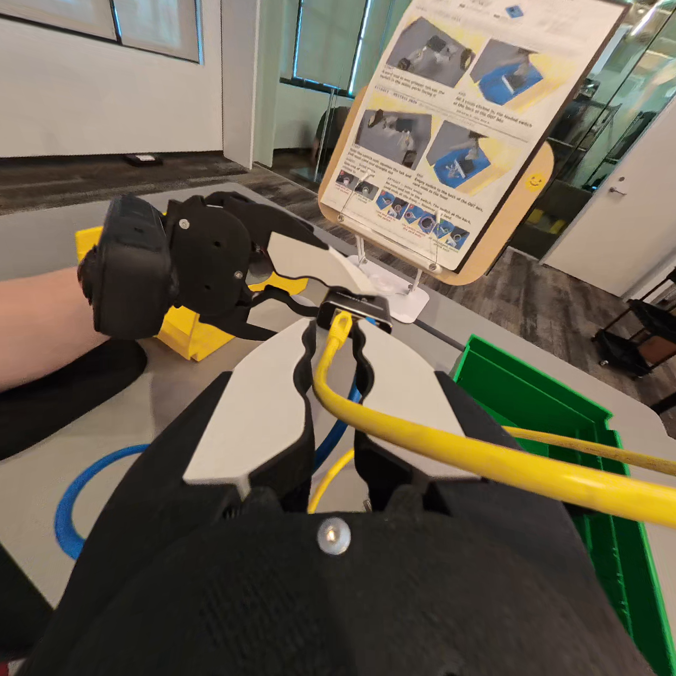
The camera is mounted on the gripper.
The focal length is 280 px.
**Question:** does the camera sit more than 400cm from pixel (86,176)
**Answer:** nope

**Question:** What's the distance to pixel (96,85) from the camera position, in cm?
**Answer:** roughly 211.3cm

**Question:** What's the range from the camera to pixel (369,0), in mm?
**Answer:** roughly 4018mm

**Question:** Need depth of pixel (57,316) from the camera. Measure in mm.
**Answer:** roughly 283mm

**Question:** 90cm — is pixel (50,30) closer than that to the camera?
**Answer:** nope

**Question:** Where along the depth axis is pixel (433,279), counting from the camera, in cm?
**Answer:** roughly 239.8cm

